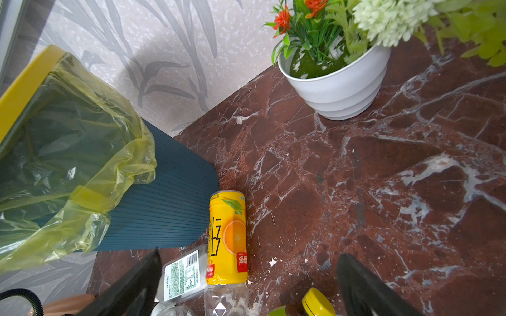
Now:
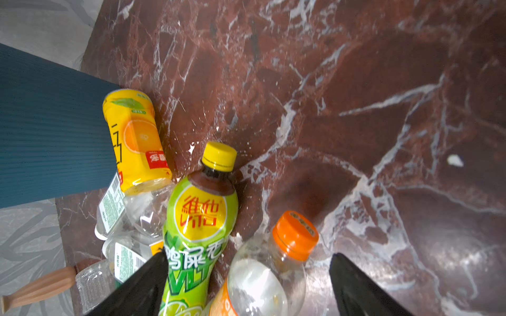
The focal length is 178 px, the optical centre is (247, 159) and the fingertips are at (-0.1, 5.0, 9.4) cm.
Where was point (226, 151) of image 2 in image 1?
[328, 310]
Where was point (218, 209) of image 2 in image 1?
out of view
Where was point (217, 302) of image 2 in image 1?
out of view
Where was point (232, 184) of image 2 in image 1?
out of view
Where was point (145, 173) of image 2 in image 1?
[233, 276]
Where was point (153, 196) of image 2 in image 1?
[230, 294]
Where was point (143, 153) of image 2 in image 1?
[235, 254]
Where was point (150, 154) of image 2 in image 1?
[239, 255]
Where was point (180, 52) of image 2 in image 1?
[282, 176]
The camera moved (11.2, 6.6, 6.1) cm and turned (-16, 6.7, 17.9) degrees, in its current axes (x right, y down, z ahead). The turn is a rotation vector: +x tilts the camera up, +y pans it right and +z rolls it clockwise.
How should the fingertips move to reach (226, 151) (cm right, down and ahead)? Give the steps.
In image 1: (328, 310)
Lens distortion: small
Without the rotation = (328, 310) rotated by (16, -6.7, -17.9) degrees = (322, 214)
Shift in x = 322 − 226 = 96 px
Pixels from centre = 322 − 247 = 75 px
Depth = (focal length × move right − pixels from centre × move ahead) ÷ shift = (178 × 11.2 − 75 × 6.1) ÷ 96 = (1993.6 − 457.5) ÷ 96 = 1536.1 ÷ 96 = 16.0 cm
Right of the camera = (x − centre x) × depth ÷ focal length = (226 − 247) × 16.0 ÷ 178 = -1.9 cm
Down from the camera = (y − centre y) × depth ÷ focal length = (151 − 159) × 16.0 ÷ 178 = -0.7 cm
From the fingertips = (right, down, depth) − fingertips = (-1.9, -0.7, 16.0) − (-0.1, 5.0, 9.4) = (-1.8, -5.7, 6.6) cm
Between the fingers? no
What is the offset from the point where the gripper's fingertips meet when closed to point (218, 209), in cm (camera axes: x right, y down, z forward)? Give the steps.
In image 1: out of view, so can't triangulate
Depth ≈ 15.5 cm
Right of the camera ≈ -2.4 cm
Down from the camera ≈ 4.1 cm
From the fingertips = (right, down, depth) − fingertips = (-2.4, 4.1, 15.5) − (-0.1, 5.0, 9.4) = (-2.3, -0.9, 6.1) cm
Between the fingers? no
